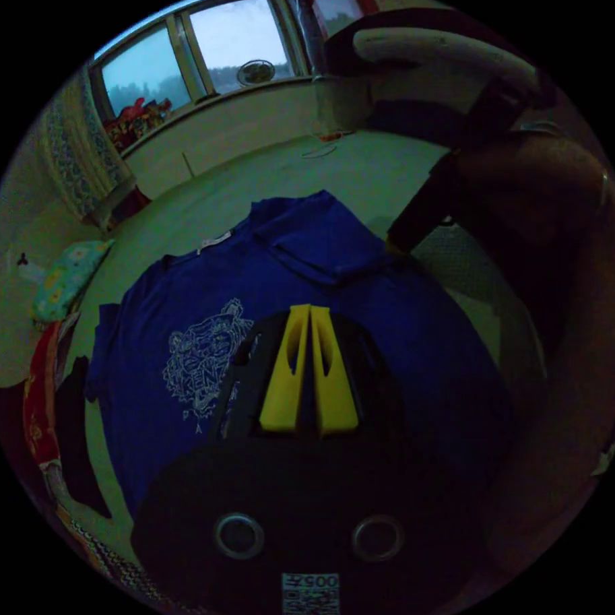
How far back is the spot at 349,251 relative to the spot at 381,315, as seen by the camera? 3.3 inches
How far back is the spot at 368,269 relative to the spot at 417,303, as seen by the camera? 2.3 inches
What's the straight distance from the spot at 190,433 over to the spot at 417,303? 17.6 inches
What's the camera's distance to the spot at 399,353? 10.0 inches
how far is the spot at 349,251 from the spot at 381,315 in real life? 6.1 inches
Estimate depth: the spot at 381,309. 11.7 inches
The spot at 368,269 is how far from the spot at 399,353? 6.5 inches
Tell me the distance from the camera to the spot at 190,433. 9.5 inches
